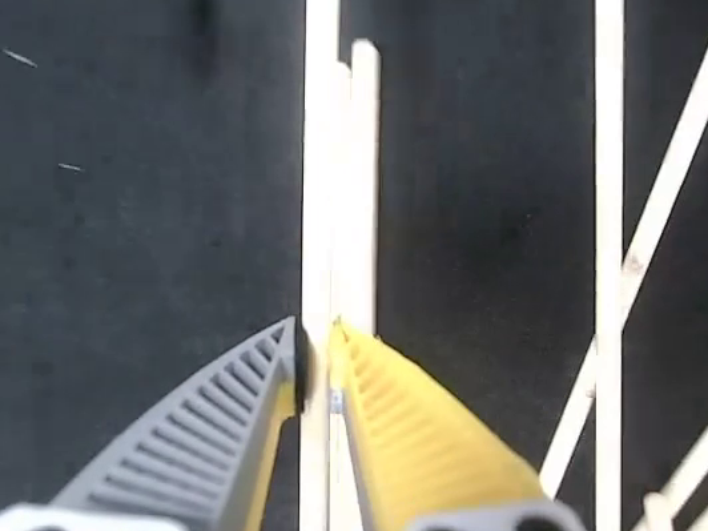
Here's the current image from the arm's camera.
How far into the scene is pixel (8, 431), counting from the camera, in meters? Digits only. 0.174
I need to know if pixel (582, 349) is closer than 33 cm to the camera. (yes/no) yes
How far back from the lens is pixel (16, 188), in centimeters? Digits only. 15.5
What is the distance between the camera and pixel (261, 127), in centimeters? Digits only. 14.8
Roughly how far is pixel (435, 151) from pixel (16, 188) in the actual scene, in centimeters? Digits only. 10.9
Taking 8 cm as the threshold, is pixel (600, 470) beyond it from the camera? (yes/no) yes
